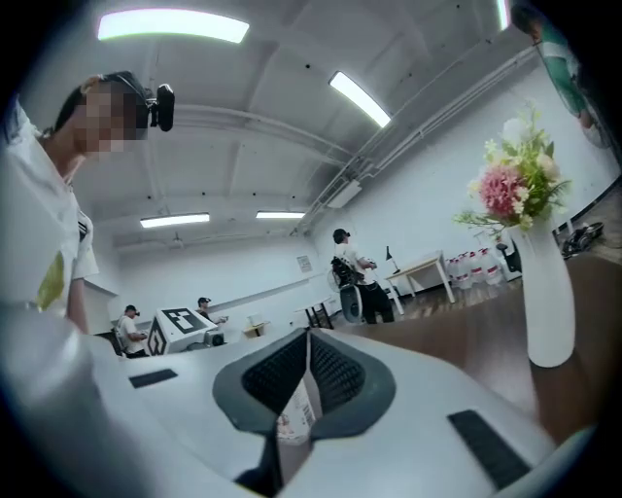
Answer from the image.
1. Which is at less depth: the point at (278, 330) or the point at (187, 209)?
point at (187, 209)
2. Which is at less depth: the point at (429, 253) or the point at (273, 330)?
point at (429, 253)
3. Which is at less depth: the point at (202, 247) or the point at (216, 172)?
point at (216, 172)
